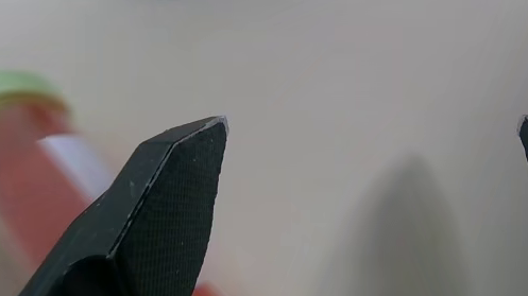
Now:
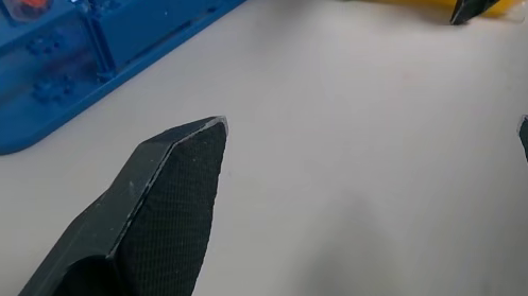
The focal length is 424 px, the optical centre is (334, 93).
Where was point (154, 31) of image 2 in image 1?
out of view
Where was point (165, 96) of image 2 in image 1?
out of view
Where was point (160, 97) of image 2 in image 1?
out of view
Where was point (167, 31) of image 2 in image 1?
out of view
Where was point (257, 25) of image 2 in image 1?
out of view
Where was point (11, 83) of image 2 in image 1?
out of view
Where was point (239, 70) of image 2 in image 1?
out of view
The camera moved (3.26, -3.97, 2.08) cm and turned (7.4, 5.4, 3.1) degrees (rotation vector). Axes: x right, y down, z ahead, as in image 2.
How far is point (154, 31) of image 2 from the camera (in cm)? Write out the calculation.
In image 1: out of view, so can't triangulate
Depth by eye ~ 19.9 cm
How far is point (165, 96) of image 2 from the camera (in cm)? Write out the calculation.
In image 1: out of view, so can't triangulate
Depth by eye ~ 18.8 cm
